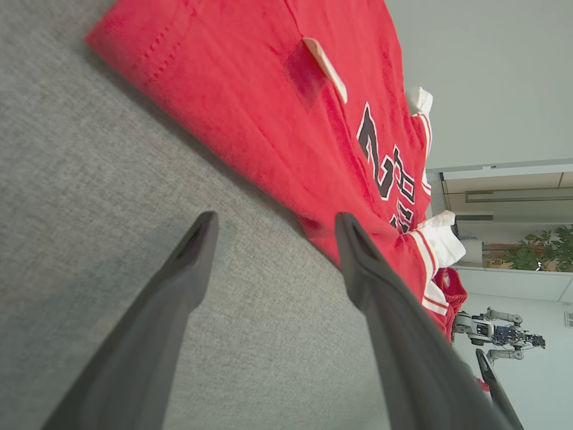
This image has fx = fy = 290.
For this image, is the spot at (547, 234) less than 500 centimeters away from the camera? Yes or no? Yes.
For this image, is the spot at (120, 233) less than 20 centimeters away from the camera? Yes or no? Yes.
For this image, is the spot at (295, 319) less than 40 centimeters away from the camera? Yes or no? Yes.
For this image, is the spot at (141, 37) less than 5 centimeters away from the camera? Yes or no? No.
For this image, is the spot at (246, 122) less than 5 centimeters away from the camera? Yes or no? No.
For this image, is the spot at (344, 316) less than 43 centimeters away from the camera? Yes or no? Yes.
